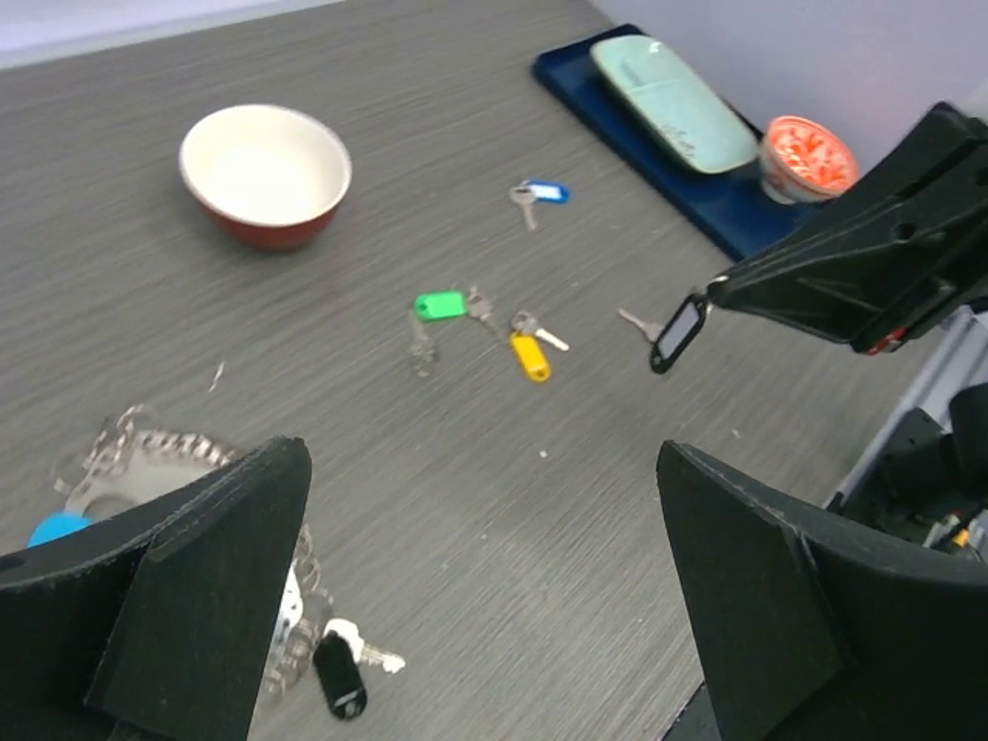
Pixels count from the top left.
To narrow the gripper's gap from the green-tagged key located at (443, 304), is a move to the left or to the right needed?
Left
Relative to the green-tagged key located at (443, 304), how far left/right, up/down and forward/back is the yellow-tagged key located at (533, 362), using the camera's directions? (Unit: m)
0.073 meters right / 0.046 meters down / 0.002 meters forward
